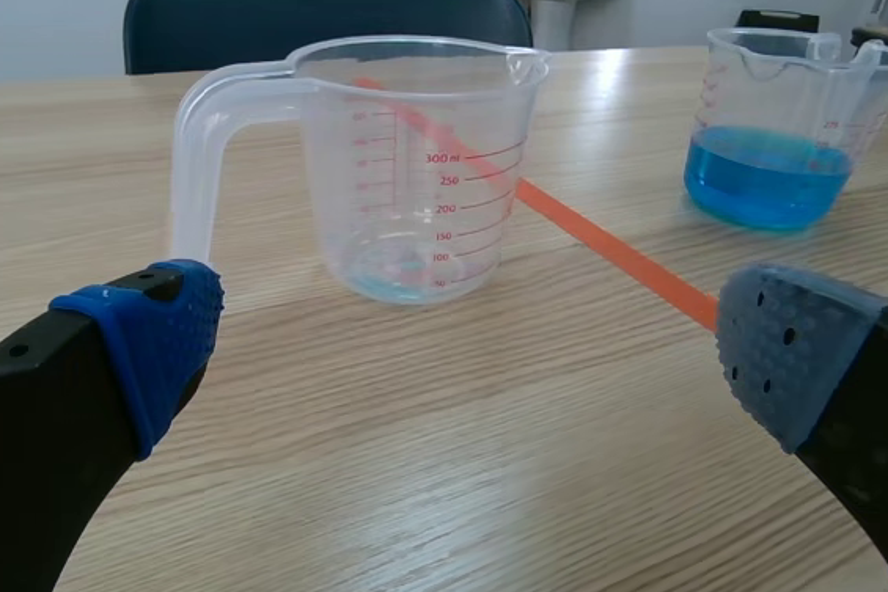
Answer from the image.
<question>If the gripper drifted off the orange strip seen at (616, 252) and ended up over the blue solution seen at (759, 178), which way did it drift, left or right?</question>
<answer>Right</answer>
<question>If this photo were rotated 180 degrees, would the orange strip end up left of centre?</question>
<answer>Yes</answer>
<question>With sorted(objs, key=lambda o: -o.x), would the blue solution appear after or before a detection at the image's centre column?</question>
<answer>Before</answer>
